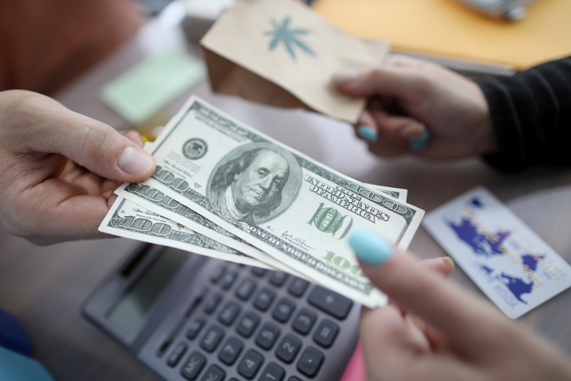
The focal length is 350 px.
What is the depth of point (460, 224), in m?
0.213
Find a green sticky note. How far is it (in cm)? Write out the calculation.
Position in the image: (152, 85)
Opposite edges: (109, 106), (201, 61)
Span in pixels = √((201 − 109)² + (106 − 61)²) = 102 px
Physical span ≈ 8.6 cm
Depth = focal length × physical span ÷ span in pixels = 350 × 8.6 ÷ 102 = 29.5 cm
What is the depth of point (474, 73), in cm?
26.5
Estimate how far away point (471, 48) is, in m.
0.262
